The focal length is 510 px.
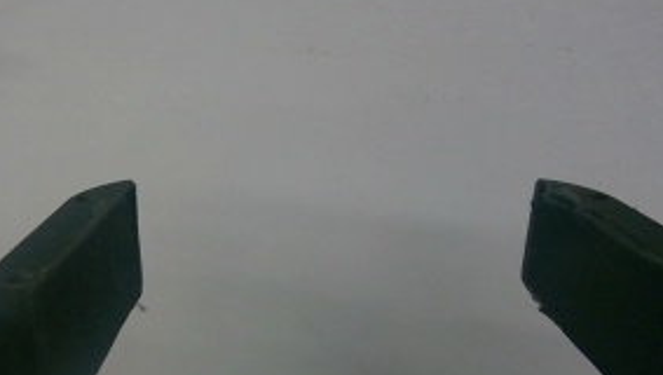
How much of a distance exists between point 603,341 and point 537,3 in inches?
7.36

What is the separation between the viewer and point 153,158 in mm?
184

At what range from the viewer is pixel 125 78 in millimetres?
209

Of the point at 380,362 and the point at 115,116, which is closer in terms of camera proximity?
the point at 380,362

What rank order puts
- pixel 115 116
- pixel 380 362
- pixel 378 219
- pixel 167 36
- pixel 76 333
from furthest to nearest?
pixel 167 36 → pixel 115 116 → pixel 378 219 → pixel 380 362 → pixel 76 333

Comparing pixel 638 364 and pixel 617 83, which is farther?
pixel 617 83

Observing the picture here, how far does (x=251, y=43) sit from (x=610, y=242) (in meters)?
0.175

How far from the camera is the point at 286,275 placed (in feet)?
0.518

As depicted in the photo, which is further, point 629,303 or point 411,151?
point 411,151

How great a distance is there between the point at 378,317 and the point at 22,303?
0.106m

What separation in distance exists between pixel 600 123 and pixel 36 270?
7.43 inches

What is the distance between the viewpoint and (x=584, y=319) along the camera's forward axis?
0.281 ft

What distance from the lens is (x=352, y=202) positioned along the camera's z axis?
172mm

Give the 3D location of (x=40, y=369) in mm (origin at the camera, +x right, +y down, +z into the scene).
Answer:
(-38, 24, 63)

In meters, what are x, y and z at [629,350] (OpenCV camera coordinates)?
(0.042, 0.023, 0.077)

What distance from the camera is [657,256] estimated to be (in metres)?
0.072

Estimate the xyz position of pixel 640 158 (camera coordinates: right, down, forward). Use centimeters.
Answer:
(10.4, -1.0, 18.2)

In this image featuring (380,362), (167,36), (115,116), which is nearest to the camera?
(380,362)

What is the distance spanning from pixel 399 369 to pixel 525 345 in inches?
1.40

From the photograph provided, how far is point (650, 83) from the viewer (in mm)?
202

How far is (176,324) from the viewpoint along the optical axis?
0.487 feet

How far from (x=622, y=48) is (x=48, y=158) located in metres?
0.230

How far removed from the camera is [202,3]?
236 mm
